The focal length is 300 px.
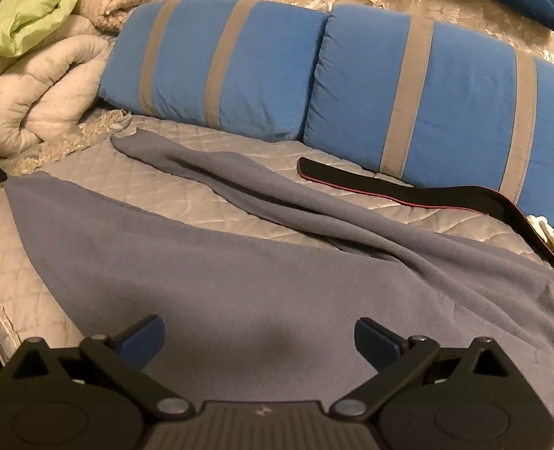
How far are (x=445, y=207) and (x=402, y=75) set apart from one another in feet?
0.780

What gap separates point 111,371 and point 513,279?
1.349 feet

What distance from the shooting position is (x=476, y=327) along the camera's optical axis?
0.778 feet

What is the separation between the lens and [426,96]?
1.433 ft

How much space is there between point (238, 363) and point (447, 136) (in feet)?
1.530

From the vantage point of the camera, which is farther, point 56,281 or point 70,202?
point 70,202

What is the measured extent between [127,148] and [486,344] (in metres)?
0.631

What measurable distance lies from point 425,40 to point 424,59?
0.145ft

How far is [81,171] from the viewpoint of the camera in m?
0.479

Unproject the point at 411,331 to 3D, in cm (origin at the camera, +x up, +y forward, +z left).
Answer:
(-8.7, 22.5, -11.4)

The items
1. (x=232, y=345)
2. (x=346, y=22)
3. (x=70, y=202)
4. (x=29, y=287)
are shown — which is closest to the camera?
(x=232, y=345)

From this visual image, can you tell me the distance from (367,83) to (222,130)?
332mm

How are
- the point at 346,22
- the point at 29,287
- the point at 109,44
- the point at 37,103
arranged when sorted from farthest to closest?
the point at 109,44
the point at 37,103
the point at 346,22
the point at 29,287

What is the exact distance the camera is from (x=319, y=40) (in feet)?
1.781

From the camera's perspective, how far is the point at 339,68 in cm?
49.8

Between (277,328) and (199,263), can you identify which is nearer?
(277,328)

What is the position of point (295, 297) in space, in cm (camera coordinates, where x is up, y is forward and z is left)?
(-6.2, 25.4, -1.7)

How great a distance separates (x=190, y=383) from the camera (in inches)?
7.43

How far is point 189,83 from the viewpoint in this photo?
617 mm

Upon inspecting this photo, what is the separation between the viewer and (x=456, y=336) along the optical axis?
0.727 feet

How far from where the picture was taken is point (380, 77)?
46.6 cm

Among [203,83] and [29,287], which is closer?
[29,287]

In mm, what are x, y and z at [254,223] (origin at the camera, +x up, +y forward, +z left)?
(2, 378, 28)
